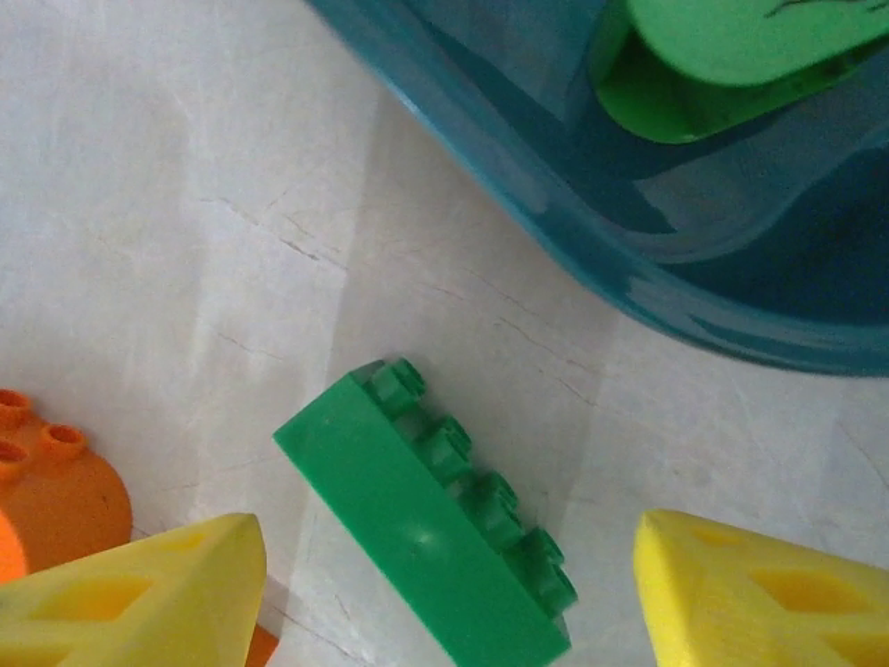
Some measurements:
Left or right: where is the orange brick at (49, 487) relative to the jaws?
Left.
how much to nudge the hand left or right for the green brick at (424, 514)
Measure in centimetres.
Left 0.4 cm.
Distance from the jaw tips to the green brick at (424, 514) along the approach axis? Measure in centimetres.
Approximately 1.0 cm.
How far should I advance the hand so its fingertips are level with the orange brick at (49, 487)? Measure in centimetres.
Approximately 2.1 cm.
